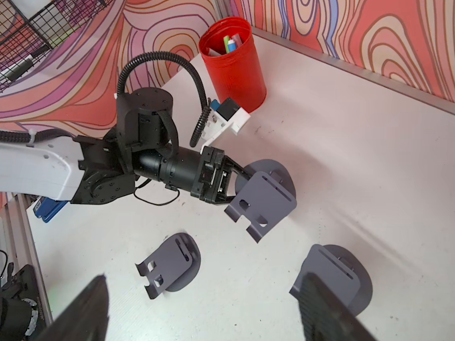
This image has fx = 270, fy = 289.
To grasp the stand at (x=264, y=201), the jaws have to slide right.
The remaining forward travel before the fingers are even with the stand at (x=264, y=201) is 20.7cm.
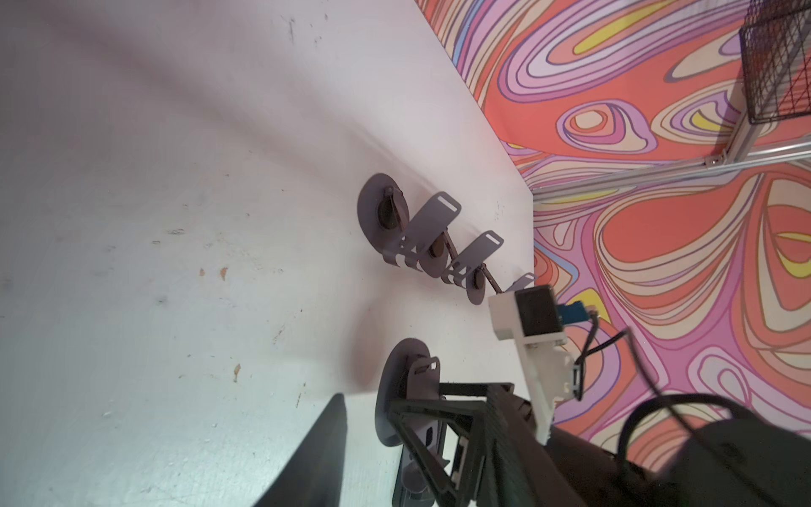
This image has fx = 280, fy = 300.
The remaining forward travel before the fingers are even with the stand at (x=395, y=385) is 10.0cm.
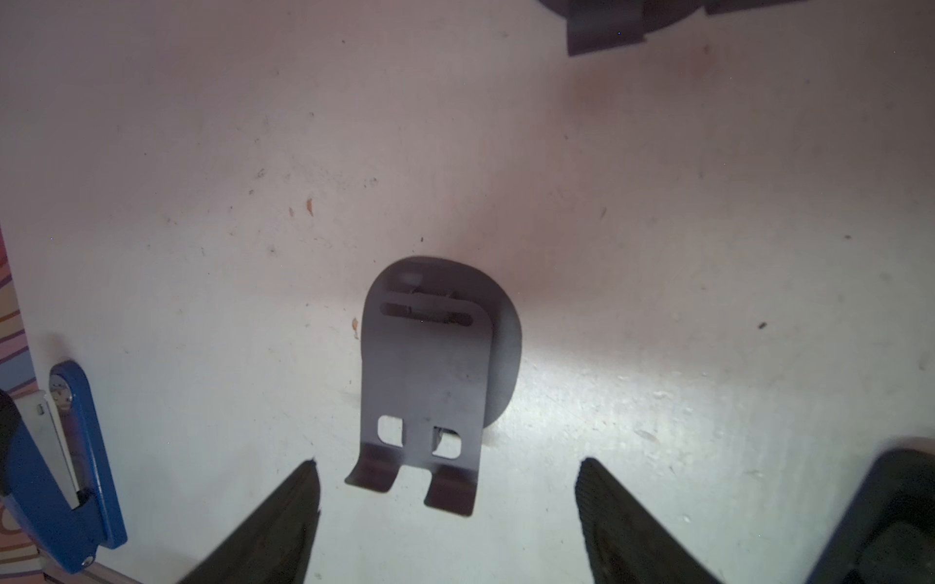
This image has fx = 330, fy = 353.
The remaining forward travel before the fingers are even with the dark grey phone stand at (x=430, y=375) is 5.4cm.
